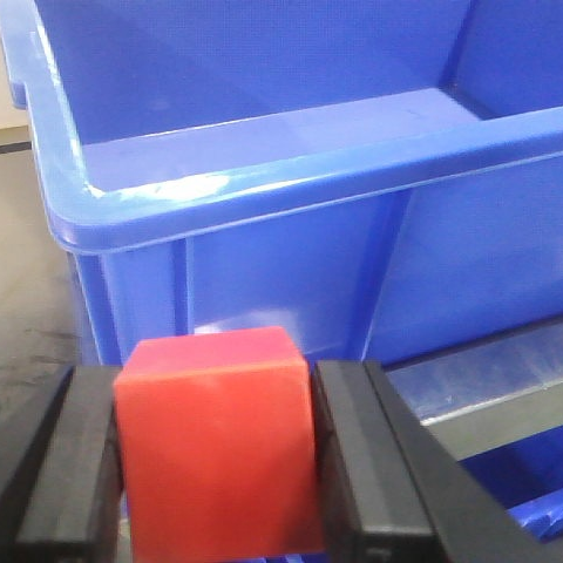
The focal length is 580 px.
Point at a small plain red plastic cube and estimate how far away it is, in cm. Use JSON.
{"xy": [215, 419], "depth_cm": 9.9}
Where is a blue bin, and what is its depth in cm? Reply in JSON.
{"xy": [371, 176], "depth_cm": 22.9}
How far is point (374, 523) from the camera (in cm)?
7.2
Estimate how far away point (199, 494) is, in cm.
10.0
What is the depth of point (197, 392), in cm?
9.9
